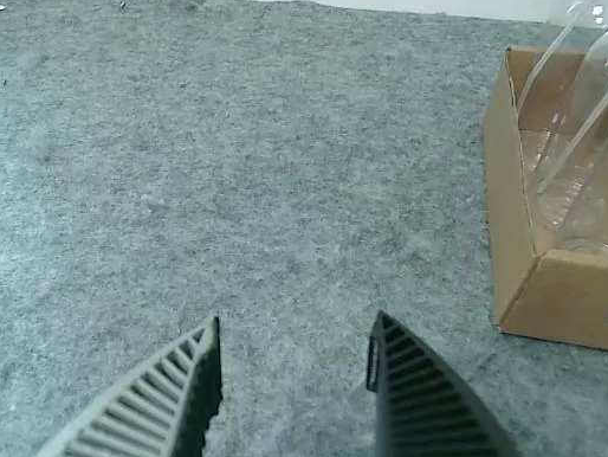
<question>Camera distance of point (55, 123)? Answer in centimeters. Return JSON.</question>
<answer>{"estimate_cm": 36.8}</answer>
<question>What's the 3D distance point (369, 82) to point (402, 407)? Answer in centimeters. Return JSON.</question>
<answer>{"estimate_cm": 32.8}</answer>
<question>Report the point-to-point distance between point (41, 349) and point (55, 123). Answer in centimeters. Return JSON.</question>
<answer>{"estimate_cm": 18.4}</answer>
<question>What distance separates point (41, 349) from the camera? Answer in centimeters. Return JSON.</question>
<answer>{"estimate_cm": 24.8}</answer>
